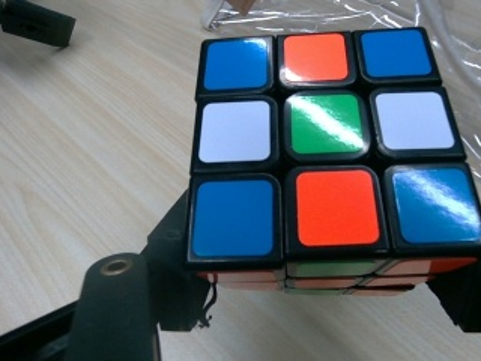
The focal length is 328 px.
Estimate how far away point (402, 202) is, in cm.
6.6
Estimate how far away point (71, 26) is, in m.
0.241
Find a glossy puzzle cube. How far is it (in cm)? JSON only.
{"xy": [333, 142], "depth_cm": 7.3}
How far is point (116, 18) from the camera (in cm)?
26.7
